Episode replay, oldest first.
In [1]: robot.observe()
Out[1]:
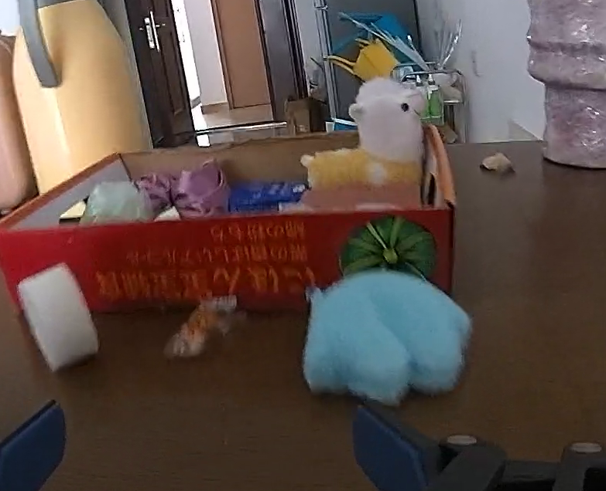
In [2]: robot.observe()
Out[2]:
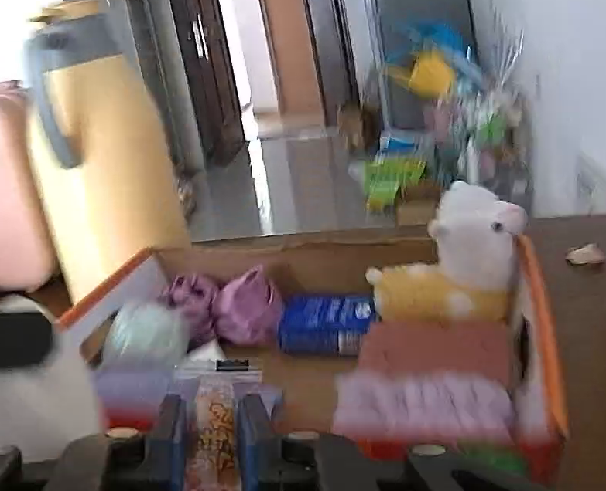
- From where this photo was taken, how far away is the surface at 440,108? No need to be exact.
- 2473 mm.
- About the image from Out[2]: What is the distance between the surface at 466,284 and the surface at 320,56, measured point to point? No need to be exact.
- 4484 mm.
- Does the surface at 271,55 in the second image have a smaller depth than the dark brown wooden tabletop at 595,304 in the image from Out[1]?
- No.
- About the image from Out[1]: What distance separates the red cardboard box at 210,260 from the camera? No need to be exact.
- 361 mm.
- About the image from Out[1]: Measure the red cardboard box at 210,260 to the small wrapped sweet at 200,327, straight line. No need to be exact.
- 44 mm.
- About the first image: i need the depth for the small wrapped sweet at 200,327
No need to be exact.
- 344 mm.
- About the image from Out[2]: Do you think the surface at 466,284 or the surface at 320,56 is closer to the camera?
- The surface at 466,284.
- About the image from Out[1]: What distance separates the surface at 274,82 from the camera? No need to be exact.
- 4777 mm.
